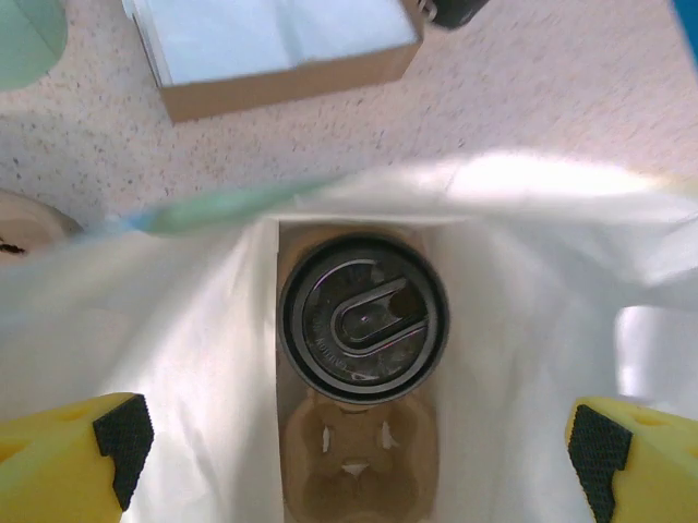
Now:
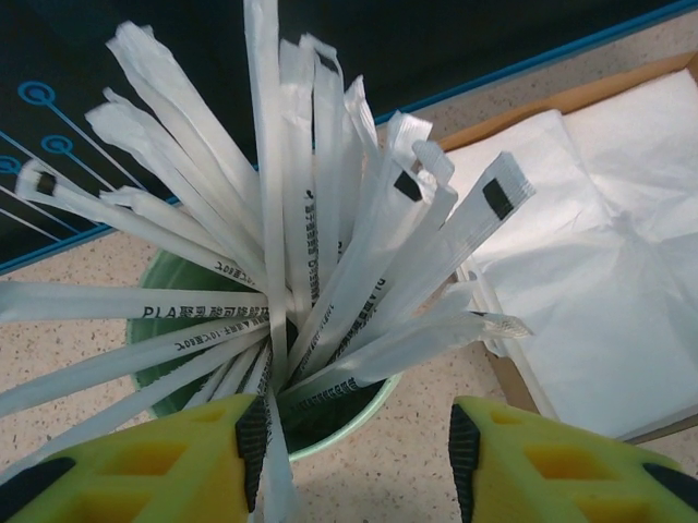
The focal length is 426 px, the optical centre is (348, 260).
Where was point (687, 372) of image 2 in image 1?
[274, 50]
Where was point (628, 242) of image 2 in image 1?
out of view
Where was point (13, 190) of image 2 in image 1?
out of view
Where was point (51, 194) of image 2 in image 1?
out of view
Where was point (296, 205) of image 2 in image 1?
out of view
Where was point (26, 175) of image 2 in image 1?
out of view
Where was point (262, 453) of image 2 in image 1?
on the gripper
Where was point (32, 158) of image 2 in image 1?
out of view
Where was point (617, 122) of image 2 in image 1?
out of view
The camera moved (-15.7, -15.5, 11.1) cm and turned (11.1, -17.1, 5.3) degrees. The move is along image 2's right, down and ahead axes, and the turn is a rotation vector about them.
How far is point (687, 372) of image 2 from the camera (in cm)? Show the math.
Match in image 1: (274, 50)
Lens distortion: small
Without the rotation = (274, 50) rotated by (-11.1, 17.1, -5.3) degrees = (389, 148)
Shift in x = 389 − 687 = -298 px
Pixels from centre = 389 − 348 = 41 px
Depth = (focal length × move right − pixels from centre × move ahead) / shift = (426 × (-15.7) − 41 × 11.1) / (-298) = (-6688.2 − 455.1) / (-298) = -7143.3 / (-298) = 24.0 cm
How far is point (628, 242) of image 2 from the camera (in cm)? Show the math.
Match in image 1: out of view, so can't triangulate
Depth by eye ≈ 26.2 cm
